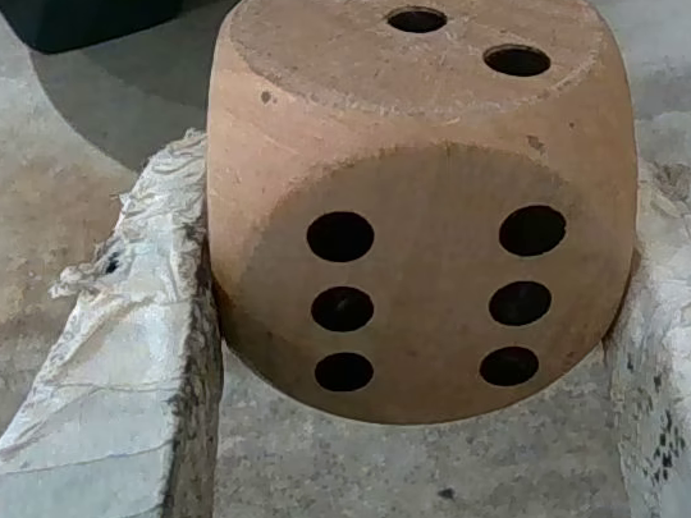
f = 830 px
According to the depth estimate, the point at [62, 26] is 1.126 m from the camera.
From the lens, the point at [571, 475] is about 0.741 m away.
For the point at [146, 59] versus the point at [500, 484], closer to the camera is the point at [500, 484].
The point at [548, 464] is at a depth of 0.747 m.
